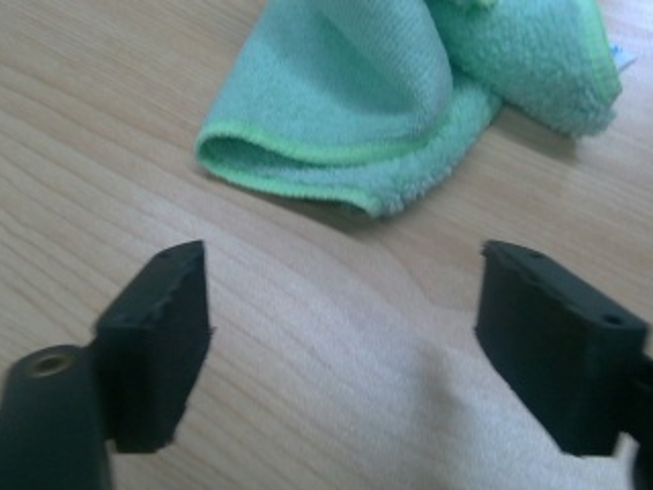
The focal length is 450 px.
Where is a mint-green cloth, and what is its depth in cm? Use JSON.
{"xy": [349, 117], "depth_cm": 16.4}
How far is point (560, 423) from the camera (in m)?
0.07
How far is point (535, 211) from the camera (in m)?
0.15
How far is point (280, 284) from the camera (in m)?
0.14
